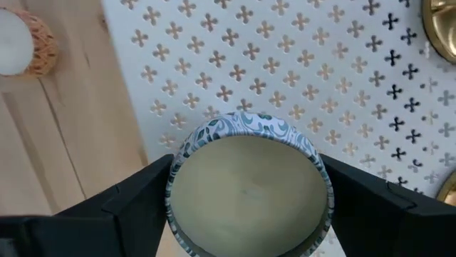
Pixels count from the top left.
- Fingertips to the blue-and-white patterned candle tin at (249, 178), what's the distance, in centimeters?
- around 2.9 cm
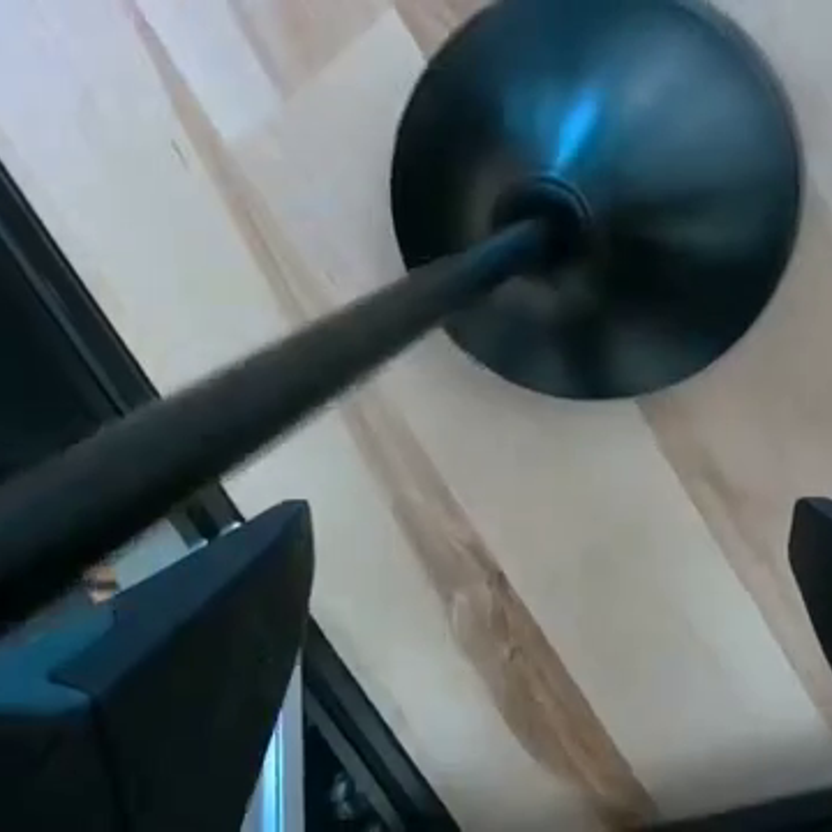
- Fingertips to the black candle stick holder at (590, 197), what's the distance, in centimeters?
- around 5.3 cm
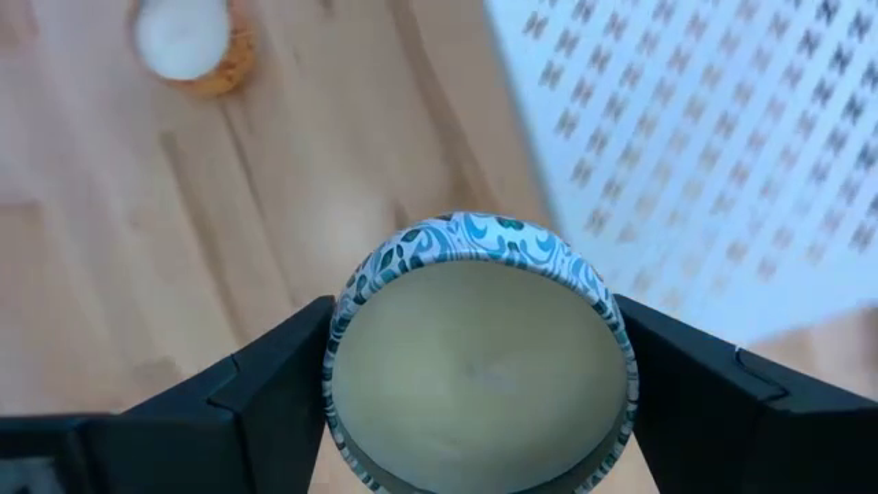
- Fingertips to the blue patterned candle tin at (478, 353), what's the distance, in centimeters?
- around 3.1 cm
